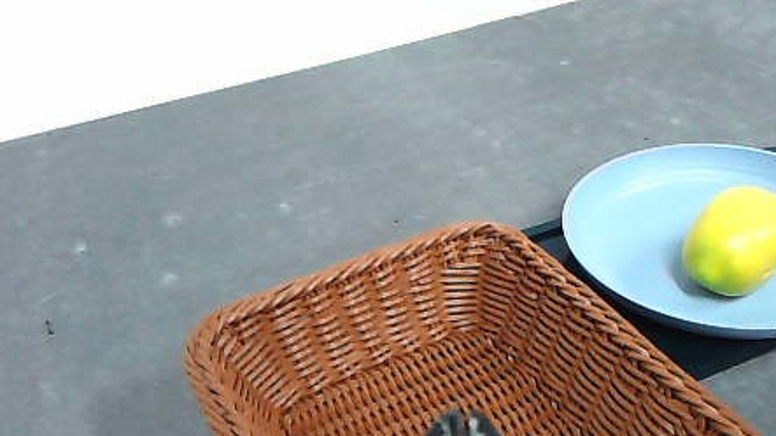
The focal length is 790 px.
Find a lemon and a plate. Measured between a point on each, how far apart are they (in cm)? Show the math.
Lemon: pixel (738, 242), depth ≈ 45.5 cm
Plate: pixel (629, 214), depth ≈ 55.2 cm
Offset across the image ≈ 4.8 cm
Depth offset = 55.2 - 45.5 = 9.7 cm
Distance = sqrt(offset across the image^2 + depth offset^2) = sqrt(4.8^2 + 9.7^2) = 10.8 cm
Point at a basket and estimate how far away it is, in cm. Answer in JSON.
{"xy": [321, 373], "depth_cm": 43.5}
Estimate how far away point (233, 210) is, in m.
0.590
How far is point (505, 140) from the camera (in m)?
0.656
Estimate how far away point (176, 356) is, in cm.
47.3
